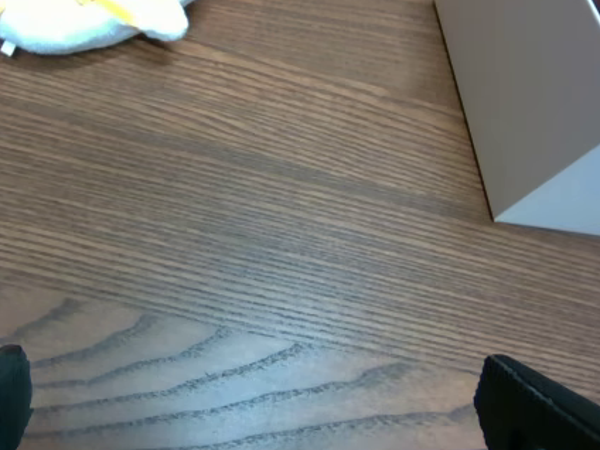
does the gripper need to shift left to line up with the white duck toy
Yes or no?

Yes.

Does the TCP fall short of the white duck toy after 6.7 cm along its heading? Yes or no?

Yes.

